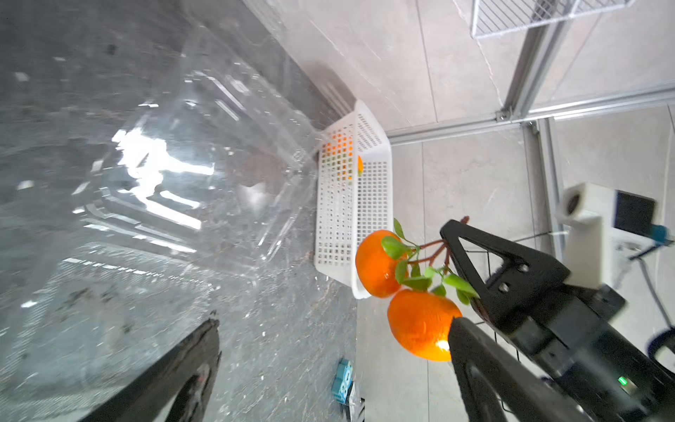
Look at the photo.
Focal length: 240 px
How deep is the white basket at pixel (345, 223) relative to the fingertips, in the gripper's pointing direction? In metres, please.
=> Approx. 0.299 m.
Measure the gap from the fingertips to the orange at pixel (420, 314). In metres, please.
=> Approx. 0.115 m.
Q: lateral offset of the white basket at pixel (345, 223) from the end effector's fingertips. In metres, please.
=> Right by 0.017 m.
